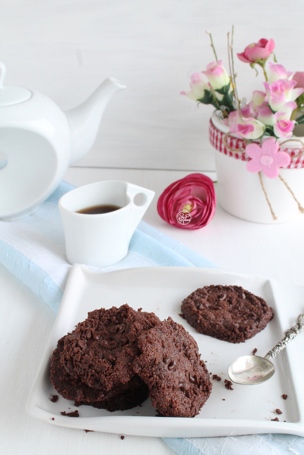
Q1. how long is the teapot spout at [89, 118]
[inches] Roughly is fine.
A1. 4

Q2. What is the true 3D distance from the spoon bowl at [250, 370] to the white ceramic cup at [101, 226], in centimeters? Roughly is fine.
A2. 20

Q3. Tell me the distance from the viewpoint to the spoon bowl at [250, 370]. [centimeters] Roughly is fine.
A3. 48

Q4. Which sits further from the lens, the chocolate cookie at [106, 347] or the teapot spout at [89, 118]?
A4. teapot spout

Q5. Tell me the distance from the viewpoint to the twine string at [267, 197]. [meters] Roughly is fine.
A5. 0.65

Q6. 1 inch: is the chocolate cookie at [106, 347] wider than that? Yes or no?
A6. Yes

